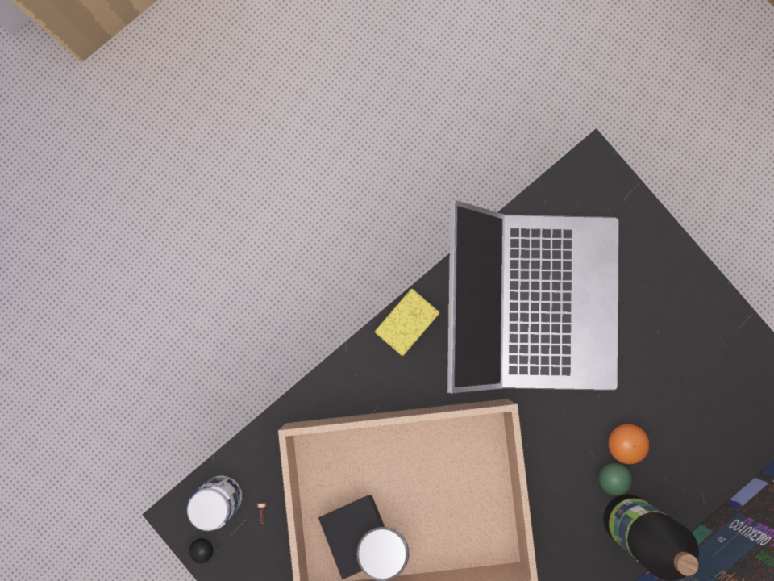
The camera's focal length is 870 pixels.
**Question:** how far away is the spot at (270, 471) from the camera in this shot
I need it in meters.
**Answer:** About 1.56 m.

**Question:** What distance is the jar located at (214, 503) from the camera at in meters?
**Answer:** About 1.43 m.

**Question:** How far into the scene is the spot at (383, 302), counting from the camera in meters?
**Answer:** About 2.24 m.

**Question:** Which is closer to where the photo was taken from, the box located at (350, 532) or the spot at (181, 74)?
**Answer:** The box located at (350, 532).

